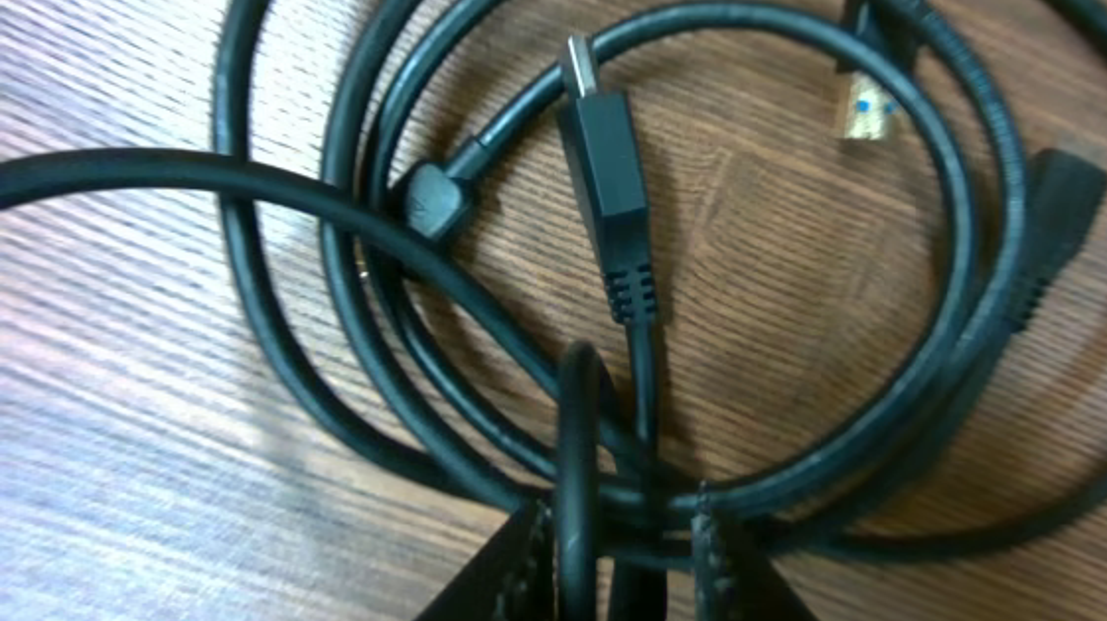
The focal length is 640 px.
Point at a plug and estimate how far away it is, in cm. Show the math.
Pixel: (594, 115)
Endpoints: (576, 35), (638, 322)
Apparent span = sqrt((638 - 576)^2 + (322 - 35)^2) = 294 px
Actual span ≈ 5.5 cm
Depth = focal length * actual span / apparent span = 640 * 5.5 / 294 = 12.0 cm
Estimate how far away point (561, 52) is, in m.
0.12
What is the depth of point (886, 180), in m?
0.14
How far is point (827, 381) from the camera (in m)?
0.14
